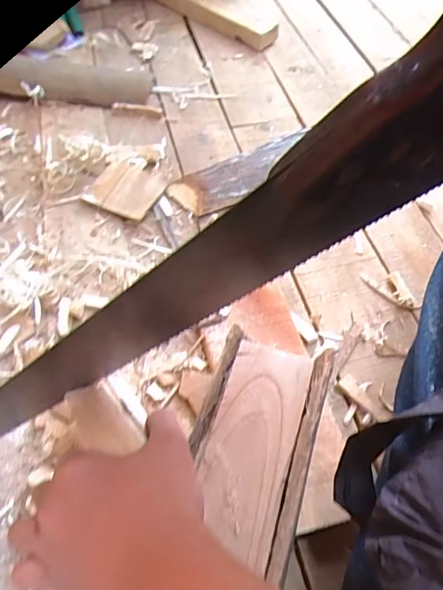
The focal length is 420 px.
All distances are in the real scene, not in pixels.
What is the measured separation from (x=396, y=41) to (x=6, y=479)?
0.939 meters

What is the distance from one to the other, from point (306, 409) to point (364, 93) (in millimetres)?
226

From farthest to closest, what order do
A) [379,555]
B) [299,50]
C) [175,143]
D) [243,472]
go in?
[299,50]
[175,143]
[243,472]
[379,555]

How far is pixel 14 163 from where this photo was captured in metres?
0.566

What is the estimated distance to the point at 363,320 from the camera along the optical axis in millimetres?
462

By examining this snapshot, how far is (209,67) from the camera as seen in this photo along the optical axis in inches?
28.45

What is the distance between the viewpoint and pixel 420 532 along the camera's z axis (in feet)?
0.699

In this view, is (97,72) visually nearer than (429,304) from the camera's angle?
No

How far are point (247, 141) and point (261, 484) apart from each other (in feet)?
1.603

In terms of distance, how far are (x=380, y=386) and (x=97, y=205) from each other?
38.3cm

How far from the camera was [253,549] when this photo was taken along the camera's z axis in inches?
10.56

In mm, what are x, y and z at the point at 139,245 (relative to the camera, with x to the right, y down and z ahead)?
(-97, -58, 502)

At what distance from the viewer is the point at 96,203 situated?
0.523 meters

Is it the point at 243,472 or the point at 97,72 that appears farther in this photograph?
the point at 97,72

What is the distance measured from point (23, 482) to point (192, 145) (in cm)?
46.8

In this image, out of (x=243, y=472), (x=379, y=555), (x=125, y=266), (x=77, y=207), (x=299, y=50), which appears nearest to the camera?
(x=379, y=555)

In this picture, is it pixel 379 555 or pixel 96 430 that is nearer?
pixel 379 555

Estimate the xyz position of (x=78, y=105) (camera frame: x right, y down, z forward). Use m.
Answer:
(-0.221, -0.293, 0.654)

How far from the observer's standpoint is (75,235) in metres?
0.503

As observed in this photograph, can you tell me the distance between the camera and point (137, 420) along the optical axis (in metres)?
0.295

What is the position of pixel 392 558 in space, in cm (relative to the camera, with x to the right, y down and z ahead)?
(8.6, 13.4, 21.5)

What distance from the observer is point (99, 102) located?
0.677 m

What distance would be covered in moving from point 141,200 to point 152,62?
358 millimetres
